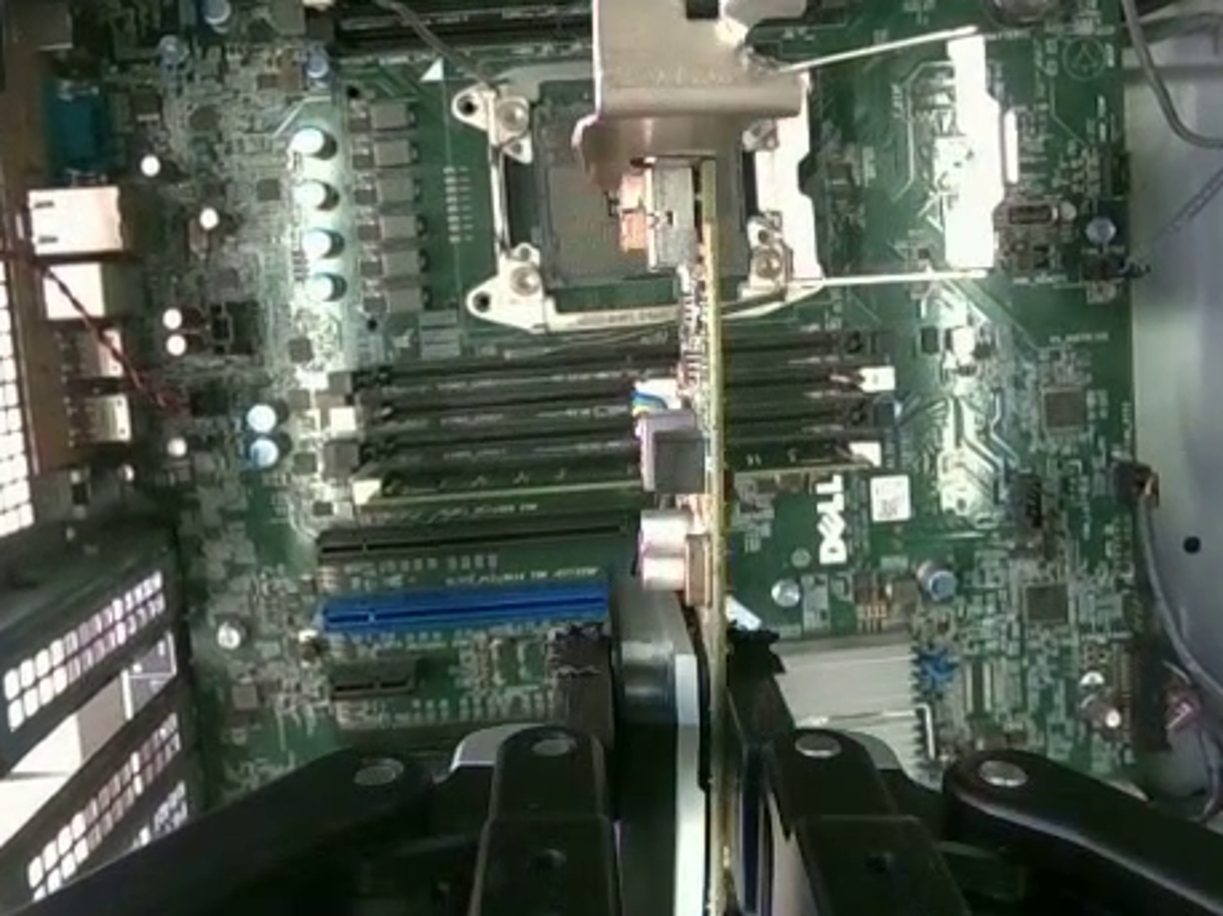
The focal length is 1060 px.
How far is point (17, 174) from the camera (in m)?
0.271
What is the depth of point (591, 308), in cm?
30.4
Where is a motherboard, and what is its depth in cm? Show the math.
Position in the image: (404, 329)
Edge pixels: (61, 348), (1129, 311)
Apparent size = √((1129 - 61)² + (348 - 311)²) = 1069 px
Real size ≈ 30.5 cm
Distance from the camera = focal length × real size / apparent size = 1060 × 30.5 / 1069 = 30.2 cm
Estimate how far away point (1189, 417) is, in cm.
32.8
